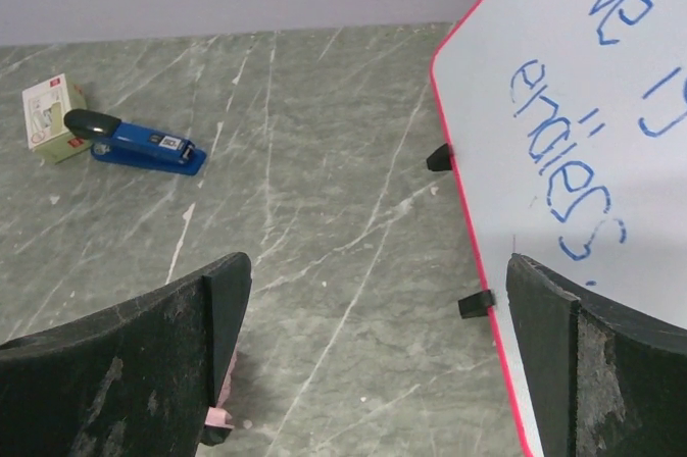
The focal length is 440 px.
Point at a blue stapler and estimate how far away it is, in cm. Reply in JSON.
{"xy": [132, 145], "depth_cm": 48.2}
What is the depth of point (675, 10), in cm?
27.1
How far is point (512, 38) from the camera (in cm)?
39.7
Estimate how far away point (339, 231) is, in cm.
43.9
